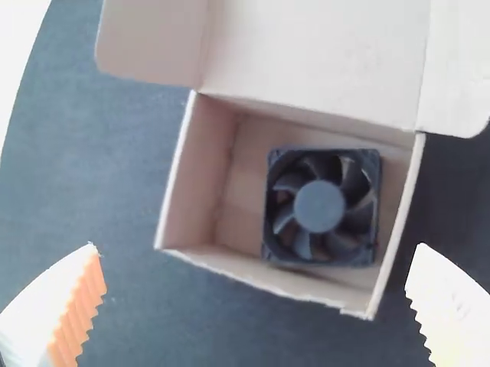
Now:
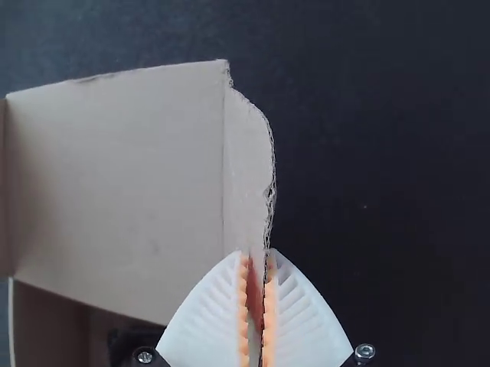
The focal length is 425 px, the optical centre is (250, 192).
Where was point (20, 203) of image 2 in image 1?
[223, 29]
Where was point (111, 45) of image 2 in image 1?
out of view
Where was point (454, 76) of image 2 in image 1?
out of view
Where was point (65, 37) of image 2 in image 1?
out of view
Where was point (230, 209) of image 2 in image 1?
[430, 46]
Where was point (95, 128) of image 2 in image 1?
out of view
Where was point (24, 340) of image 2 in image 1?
[189, 155]
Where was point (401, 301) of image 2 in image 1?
out of view
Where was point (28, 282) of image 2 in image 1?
[217, 95]
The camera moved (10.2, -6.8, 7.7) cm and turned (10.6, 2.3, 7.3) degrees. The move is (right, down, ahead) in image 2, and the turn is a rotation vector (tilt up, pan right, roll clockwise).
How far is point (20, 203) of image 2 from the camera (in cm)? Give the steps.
In image 1: (223, 29)
Lens distortion: too large to triangulate
Estimated depth: about 22.9 cm
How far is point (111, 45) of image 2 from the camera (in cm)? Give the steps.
In image 1: out of view, so can't triangulate
Estimated depth: about 36.7 cm
